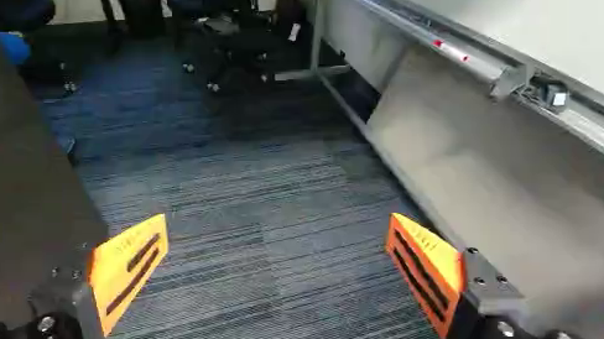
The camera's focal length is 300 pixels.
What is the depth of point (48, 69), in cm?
208.2
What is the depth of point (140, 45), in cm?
255.6
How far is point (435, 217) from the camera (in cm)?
116.1
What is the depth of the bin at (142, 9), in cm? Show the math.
Actual size ≈ 31.8 cm
Opposite edges: (123, 11), (161, 8)
Size in pixels = √((161 − 123)² + (11 − 8)²) = 38 px
Depth = focal length × actual size ÷ size in pixels = 300 × 31.8 ÷ 38 = 251.1 cm
